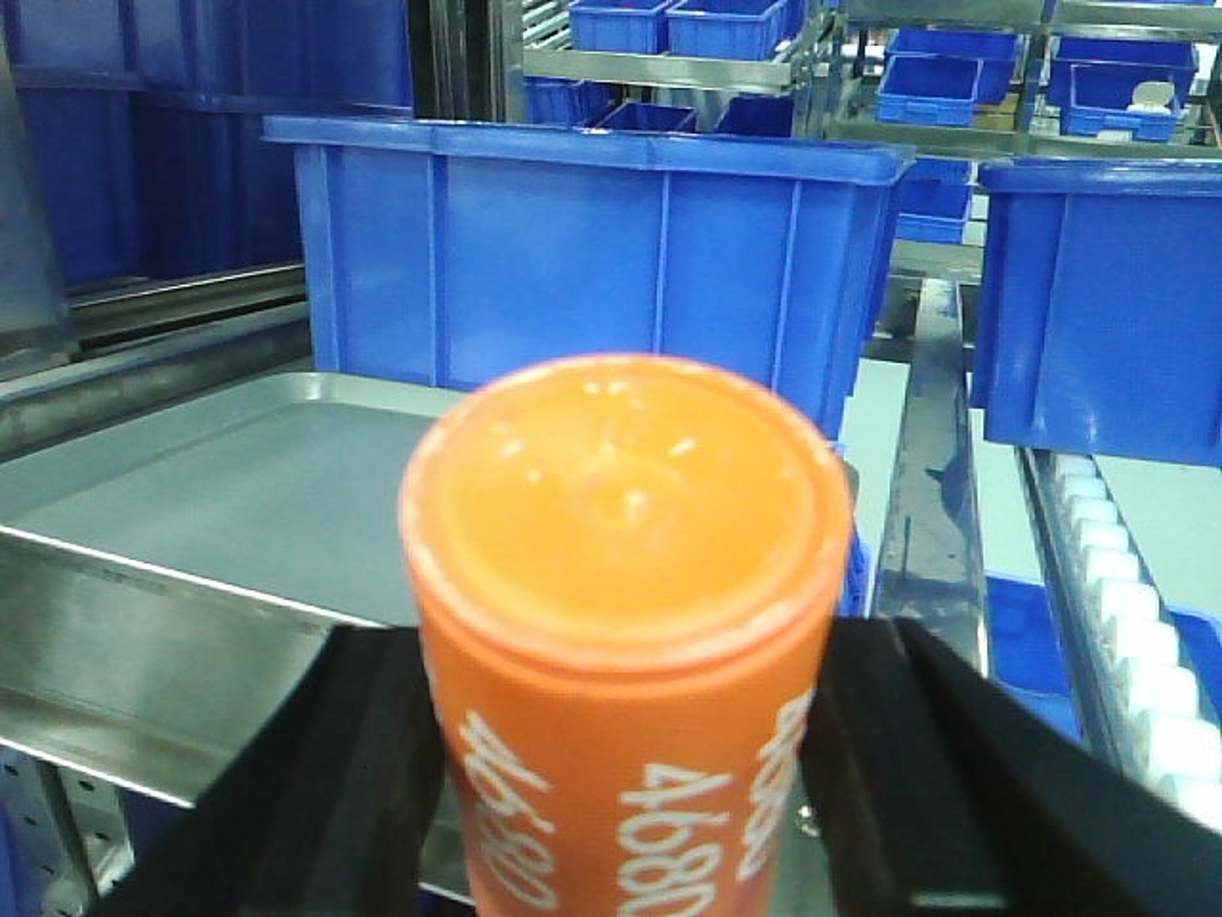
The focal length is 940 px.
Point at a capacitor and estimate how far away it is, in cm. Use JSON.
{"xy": [629, 575], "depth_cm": 8.3}
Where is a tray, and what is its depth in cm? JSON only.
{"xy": [231, 480], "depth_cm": 44.9}
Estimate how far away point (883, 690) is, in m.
0.098
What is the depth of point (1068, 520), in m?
0.520
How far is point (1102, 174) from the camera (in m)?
0.538
